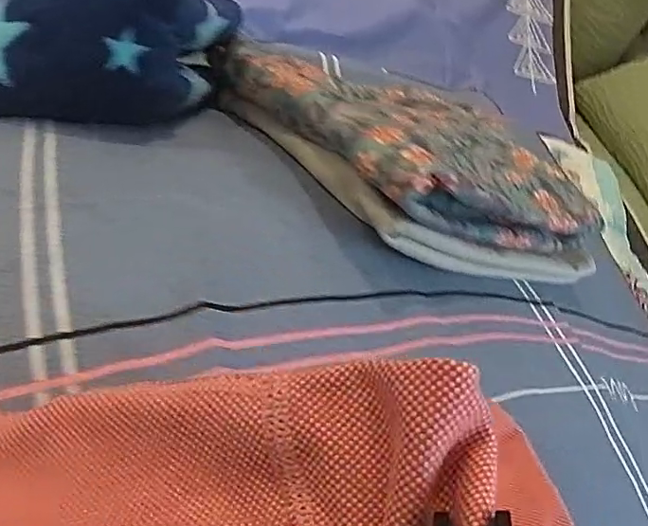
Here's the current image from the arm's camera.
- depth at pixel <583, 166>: 69.3 centimeters
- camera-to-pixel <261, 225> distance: 31.5 centimeters
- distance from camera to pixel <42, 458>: 14.2 centimeters
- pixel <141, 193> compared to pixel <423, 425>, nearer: pixel <423, 425>
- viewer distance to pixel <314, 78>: 38.4 centimeters
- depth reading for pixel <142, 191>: 30.2 centimeters
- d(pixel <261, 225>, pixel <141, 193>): 6.8 centimeters
